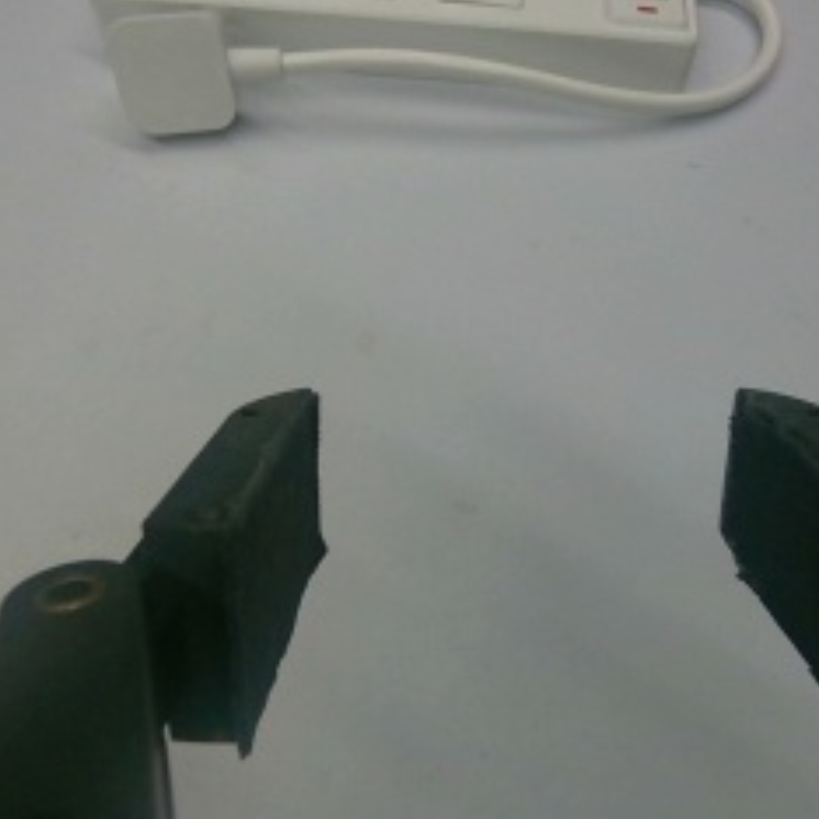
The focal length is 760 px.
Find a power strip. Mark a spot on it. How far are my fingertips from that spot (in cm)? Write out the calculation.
Where the fingertips would meet: pixel (514, 442), depth ≈ 11.2 cm
Power strip: pixel (593, 33), depth ≈ 26.0 cm
Forward = object depth − fingertip depth = 26.0 − 11.2 = 14.8 cm
Right of the fingertips ≈ 3.9 cm
Down from the fingertips ≈ -13.1 cm
Straight-line distance = √(forward² + right² + down²) = √(14.8² + 3.9² + (-13.1)²) = 20.1 cm
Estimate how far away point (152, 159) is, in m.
0.26
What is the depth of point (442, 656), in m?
0.18
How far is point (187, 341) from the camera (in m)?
0.22
